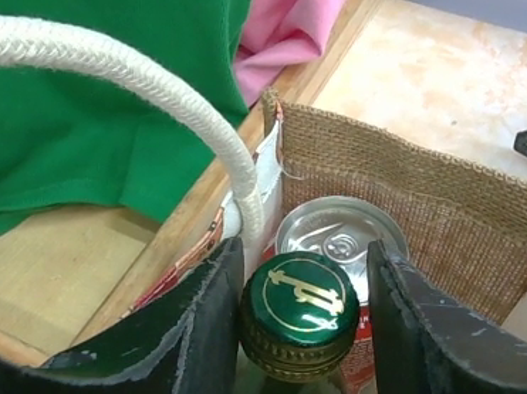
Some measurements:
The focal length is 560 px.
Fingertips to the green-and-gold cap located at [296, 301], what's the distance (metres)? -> About 0.027 m
